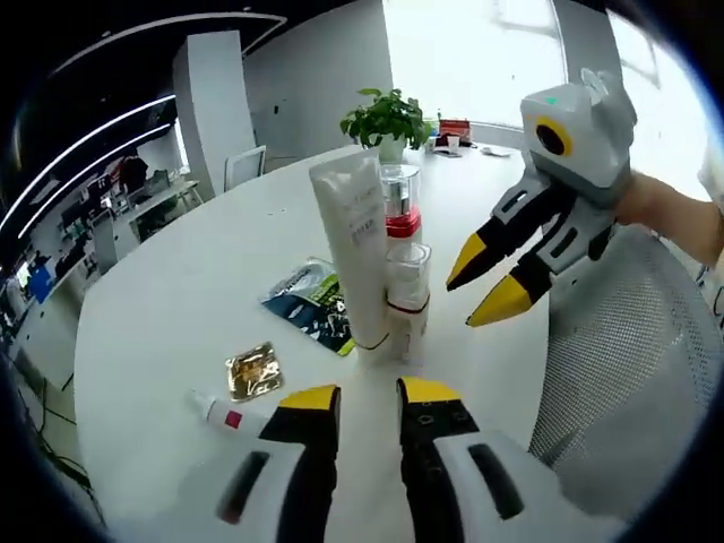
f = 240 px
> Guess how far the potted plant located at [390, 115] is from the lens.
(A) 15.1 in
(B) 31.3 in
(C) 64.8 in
(B)
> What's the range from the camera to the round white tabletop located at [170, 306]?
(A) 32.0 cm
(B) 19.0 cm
(A)
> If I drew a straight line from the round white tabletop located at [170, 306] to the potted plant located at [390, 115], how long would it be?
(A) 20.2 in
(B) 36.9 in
(B)
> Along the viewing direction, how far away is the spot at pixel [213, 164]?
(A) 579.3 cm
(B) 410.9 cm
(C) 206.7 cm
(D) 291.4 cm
(C)
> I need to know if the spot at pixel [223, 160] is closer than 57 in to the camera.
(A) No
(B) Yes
(A)
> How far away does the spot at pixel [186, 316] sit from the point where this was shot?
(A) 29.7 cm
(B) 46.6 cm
(A)
